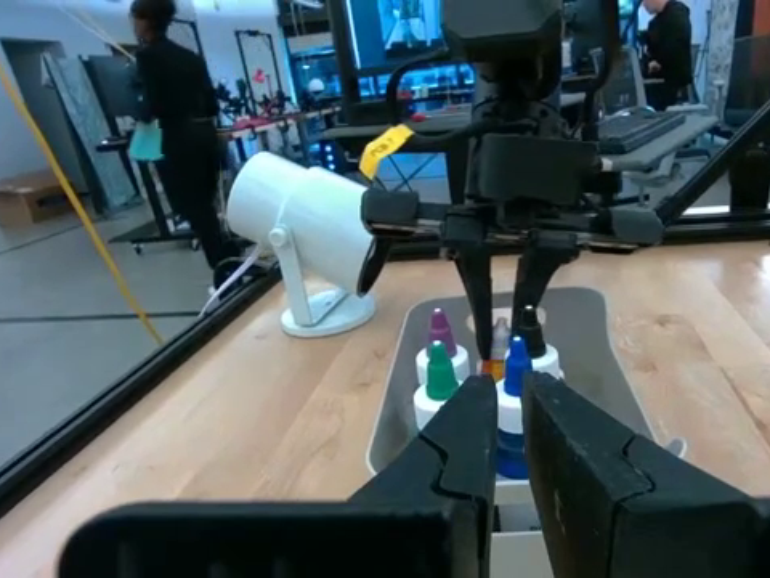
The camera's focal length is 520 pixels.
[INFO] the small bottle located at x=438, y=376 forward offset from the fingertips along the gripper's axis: 11.2 centimeters
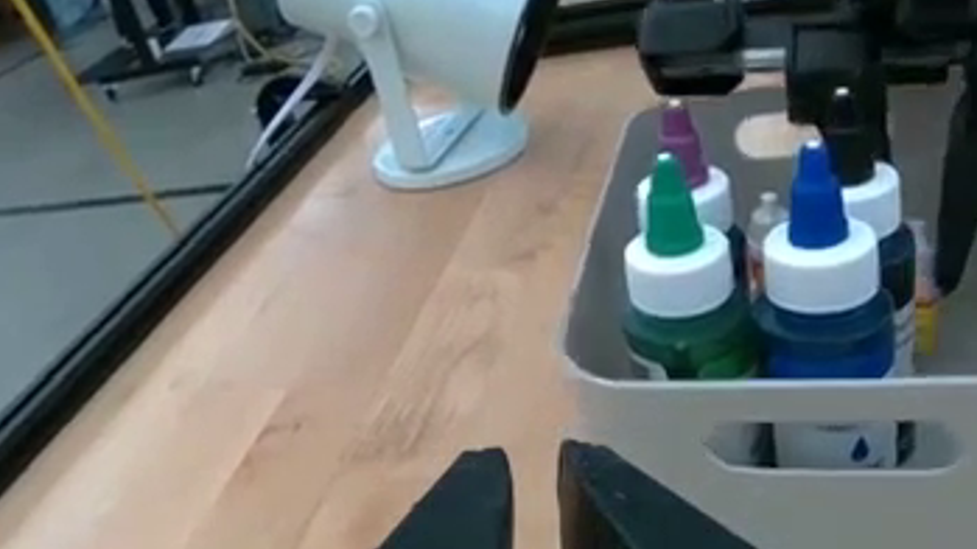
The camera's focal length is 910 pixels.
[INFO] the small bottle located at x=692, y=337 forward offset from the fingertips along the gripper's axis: 12.9 centimeters
